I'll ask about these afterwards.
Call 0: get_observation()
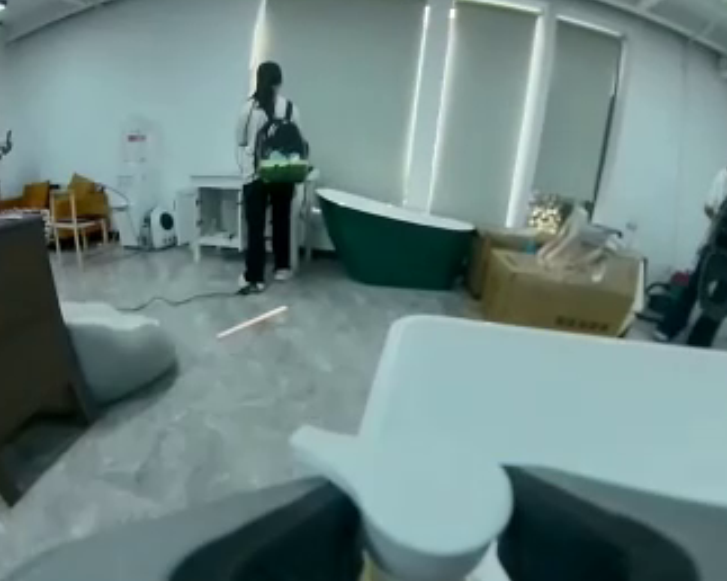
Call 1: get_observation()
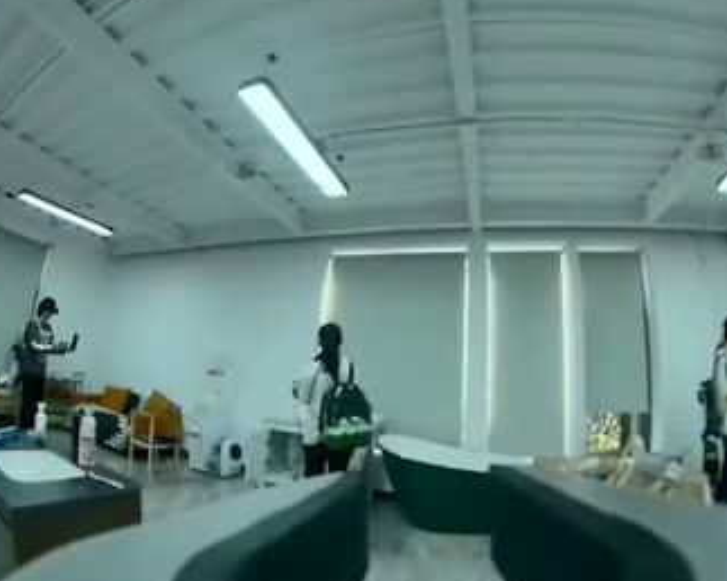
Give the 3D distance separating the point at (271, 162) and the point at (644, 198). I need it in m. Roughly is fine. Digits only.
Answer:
3.4
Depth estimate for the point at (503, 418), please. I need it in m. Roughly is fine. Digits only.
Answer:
2.8
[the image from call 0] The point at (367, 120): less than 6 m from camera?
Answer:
Yes
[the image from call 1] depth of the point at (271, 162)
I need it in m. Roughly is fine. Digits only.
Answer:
2.7
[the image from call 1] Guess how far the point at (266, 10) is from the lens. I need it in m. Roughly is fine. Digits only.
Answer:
1.4
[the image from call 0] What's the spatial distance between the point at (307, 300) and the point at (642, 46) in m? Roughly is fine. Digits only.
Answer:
3.6
